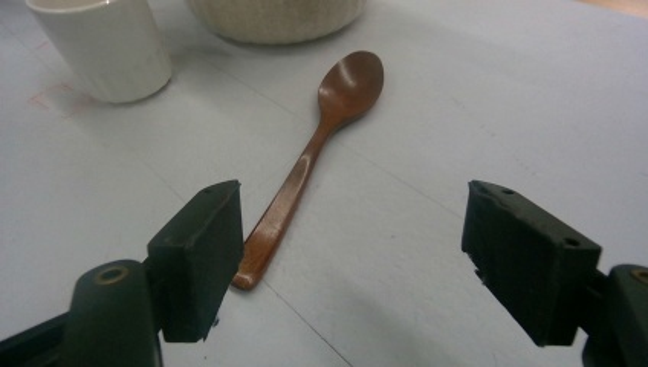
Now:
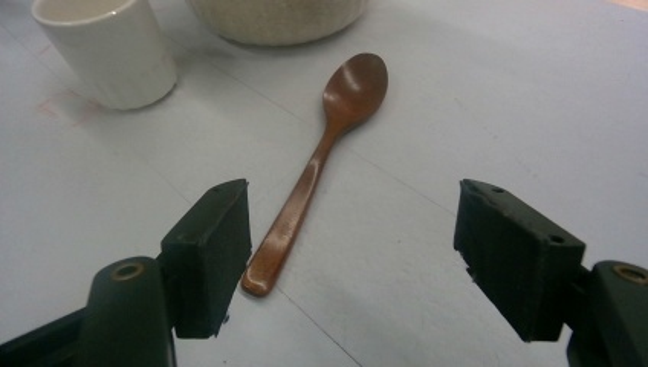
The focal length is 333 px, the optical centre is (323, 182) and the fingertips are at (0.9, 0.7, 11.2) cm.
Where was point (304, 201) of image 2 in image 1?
[294, 195]
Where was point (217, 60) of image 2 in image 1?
[214, 58]
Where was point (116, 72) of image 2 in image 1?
[109, 63]
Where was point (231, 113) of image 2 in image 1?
[225, 109]
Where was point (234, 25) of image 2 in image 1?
[230, 21]
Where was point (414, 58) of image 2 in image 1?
[411, 58]
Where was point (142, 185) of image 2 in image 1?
[131, 178]
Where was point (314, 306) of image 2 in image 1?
[302, 301]
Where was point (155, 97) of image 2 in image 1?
[148, 91]
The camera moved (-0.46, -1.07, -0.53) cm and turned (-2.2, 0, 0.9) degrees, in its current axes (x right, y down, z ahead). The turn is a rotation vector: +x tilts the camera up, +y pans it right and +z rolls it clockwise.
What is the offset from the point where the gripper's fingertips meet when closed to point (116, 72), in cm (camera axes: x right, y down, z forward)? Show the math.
Match in image 1: (109, 63)
Lens distortion: small
With the camera's turn undone = (109, 63) rotated by (2.2, 0, -0.9) degrees = (104, 52)
Disparity in y = 52 − 72 = -20 px
Pixels from centre = 52 − 182 = -130 px
Depth = (focal length × move down − pixels from centre × move ahead) ÷ disparity = (333 × (-1.07) − (-130) × (-0.53)) ÷ (-20) = (-356.31 − 68.9) ÷ (-20) = -425.21 ÷ (-20) = 21.3 cm
Right of the camera ≈ -13.4 cm
Down from the camera ≈ -7.1 cm
From the fingertips = (right, down, depth) − fingertips = (-13.4, -7.1, 21.3) − (0.9, 0.7, 11.2) = (-14.3, -7.8, 10.1) cm
Between the fingers? no
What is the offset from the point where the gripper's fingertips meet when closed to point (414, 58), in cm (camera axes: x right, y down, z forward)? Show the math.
Match in image 1: (411, 58)
Lens distortion: small
With the camera's turn undone = (411, 58) rotated by (2.2, 0, -0.9) degrees = (410, 42)
Disparity in y = 42 − 58 = -16 px
Pixels from centre = 42 − 182 = -140 px
Depth = (focal length × move down − pixels from centre × move ahead) ÷ disparity = (333 × (-1.07) − (-140) × (-0.53)) ÷ (-16) = (-356.31 − 74.2) ÷ (-16) = -430.51 ÷ (-16) = 26.9 cm
Right of the camera = (x − centre x) × depth ÷ focal length = (414 − 323) × 26.9 ÷ 333 = 7.4 cm
Down from the camera = (y − centre y) × depth ÷ focal length = (58 − 182) × 26.9 ÷ 333 = -10.0 cm
From the fingertips = (right, down, depth) − fingertips = (7.4, -10.0, 26.9) − (0.9, 0.7, 11.2) = (6.5, -10.7, 15.7) cm
Between the fingers? no
